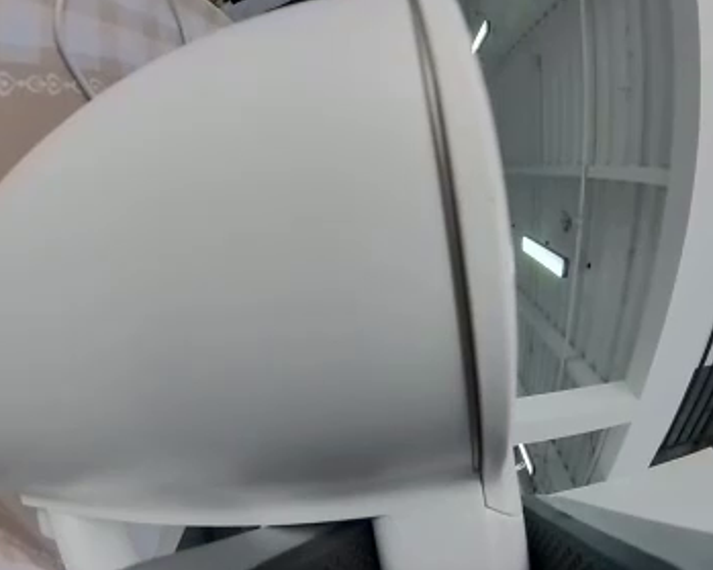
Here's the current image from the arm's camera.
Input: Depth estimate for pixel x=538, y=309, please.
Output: around 3.808 meters
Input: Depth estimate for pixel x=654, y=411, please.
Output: around 1.400 meters
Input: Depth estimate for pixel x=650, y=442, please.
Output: around 1.487 meters
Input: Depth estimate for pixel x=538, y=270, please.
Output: around 3.736 meters
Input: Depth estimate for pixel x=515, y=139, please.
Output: around 4.028 meters
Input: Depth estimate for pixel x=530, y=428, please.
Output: around 1.552 meters
